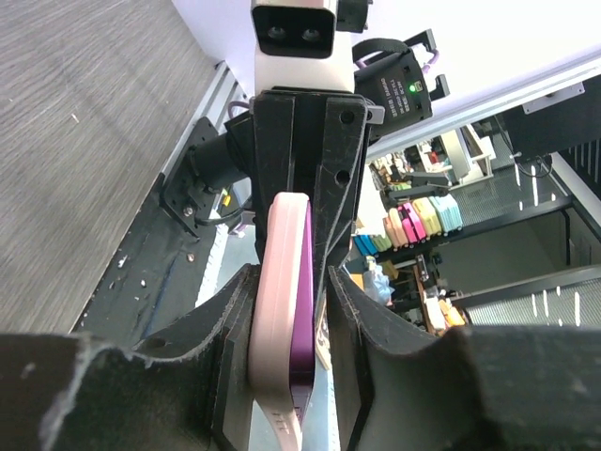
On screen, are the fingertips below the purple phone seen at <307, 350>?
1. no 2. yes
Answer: 1
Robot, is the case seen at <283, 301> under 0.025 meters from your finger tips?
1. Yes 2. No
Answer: 2
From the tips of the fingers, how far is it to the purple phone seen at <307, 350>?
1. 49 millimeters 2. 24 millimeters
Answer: 1
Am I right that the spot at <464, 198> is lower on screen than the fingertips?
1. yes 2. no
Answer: 2
